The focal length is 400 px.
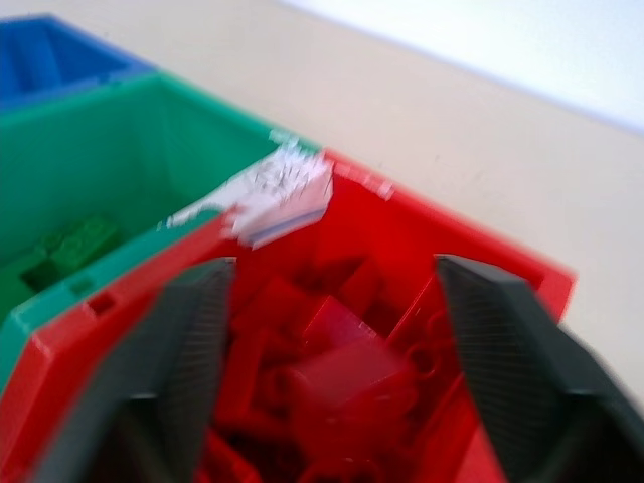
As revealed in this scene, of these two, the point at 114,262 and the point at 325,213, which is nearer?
the point at 114,262

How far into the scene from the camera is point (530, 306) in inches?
2.76

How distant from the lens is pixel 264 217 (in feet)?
0.532

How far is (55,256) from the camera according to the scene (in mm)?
217

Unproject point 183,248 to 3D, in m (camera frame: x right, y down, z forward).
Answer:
(-0.047, 0.003, 0.140)

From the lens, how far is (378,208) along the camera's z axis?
0.187 m

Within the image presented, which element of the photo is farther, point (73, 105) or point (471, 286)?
point (73, 105)

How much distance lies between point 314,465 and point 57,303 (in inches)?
3.76

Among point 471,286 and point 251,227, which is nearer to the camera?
point 471,286

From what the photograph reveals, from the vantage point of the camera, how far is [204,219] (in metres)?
0.153

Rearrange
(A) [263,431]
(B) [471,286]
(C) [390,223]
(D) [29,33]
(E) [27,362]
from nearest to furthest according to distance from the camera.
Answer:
(B) [471,286], (E) [27,362], (A) [263,431], (C) [390,223], (D) [29,33]

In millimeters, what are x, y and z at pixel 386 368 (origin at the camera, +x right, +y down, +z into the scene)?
(27, 49, 149)

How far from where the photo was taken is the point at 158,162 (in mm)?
262

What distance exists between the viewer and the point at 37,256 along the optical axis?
219 mm

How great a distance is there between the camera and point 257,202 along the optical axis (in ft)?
0.539

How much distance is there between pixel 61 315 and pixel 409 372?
0.389 feet

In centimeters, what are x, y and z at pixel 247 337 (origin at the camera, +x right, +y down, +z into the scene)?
(-2.8, 4.0, 15.9)

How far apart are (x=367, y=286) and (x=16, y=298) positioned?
0.588 ft

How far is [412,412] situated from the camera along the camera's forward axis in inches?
5.81

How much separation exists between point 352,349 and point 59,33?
0.306 metres

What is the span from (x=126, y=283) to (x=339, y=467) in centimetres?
9.3

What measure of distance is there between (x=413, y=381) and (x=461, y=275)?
0.078 metres

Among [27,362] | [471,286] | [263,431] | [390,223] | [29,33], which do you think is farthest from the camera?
[29,33]
